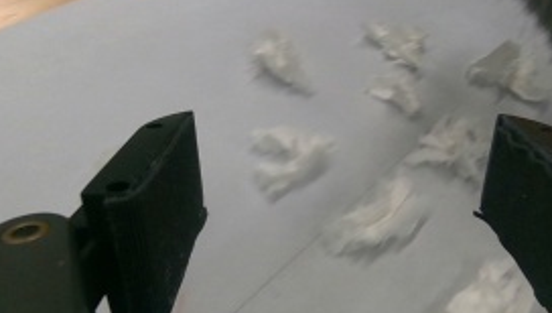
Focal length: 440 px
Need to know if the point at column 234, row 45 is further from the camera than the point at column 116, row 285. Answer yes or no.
Yes

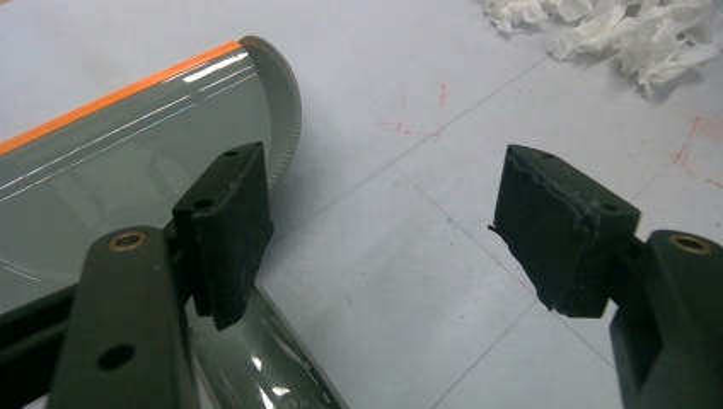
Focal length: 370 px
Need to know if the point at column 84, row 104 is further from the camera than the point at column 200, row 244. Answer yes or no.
Yes

